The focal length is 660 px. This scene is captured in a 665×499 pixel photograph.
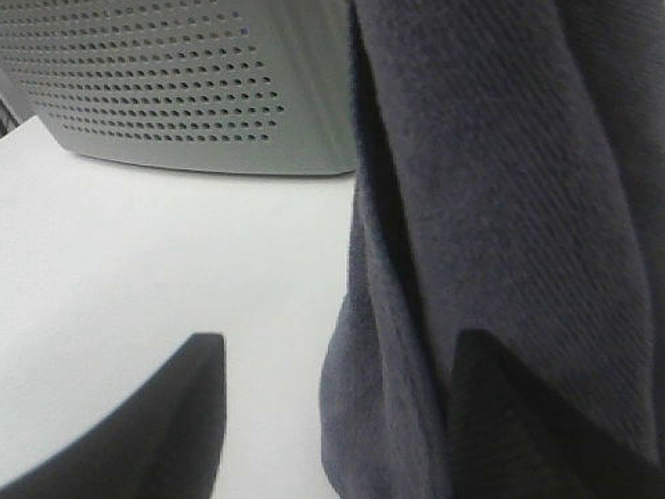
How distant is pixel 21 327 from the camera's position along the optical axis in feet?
1.307

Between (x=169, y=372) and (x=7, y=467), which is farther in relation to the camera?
(x=7, y=467)

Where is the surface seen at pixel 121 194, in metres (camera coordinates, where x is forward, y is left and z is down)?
(0.485, 0.153, -0.040)

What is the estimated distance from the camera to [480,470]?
0.345ft

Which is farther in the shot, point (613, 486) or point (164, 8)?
point (164, 8)

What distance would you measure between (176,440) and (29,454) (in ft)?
0.885

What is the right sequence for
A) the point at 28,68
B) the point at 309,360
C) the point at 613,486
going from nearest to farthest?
the point at 613,486 < the point at 309,360 < the point at 28,68

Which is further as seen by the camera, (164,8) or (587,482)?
(164,8)

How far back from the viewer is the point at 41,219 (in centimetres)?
49.2

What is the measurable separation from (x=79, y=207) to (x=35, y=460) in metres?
0.219

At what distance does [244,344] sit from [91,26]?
0.211 metres

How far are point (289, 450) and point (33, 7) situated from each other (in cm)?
30.4

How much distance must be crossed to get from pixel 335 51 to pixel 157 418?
0.289 metres

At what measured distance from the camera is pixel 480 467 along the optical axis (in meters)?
0.105

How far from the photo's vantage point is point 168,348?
0.347m

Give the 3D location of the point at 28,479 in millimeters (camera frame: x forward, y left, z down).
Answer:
(74, 33, 25)

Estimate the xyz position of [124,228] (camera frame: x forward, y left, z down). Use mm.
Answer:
(448, 139, -14)

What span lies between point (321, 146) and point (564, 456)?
32.8cm

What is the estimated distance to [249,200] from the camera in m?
0.429

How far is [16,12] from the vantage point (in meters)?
0.409

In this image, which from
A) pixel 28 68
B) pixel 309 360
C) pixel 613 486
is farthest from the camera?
pixel 28 68

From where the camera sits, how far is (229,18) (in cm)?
33.9

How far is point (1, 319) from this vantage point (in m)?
0.411
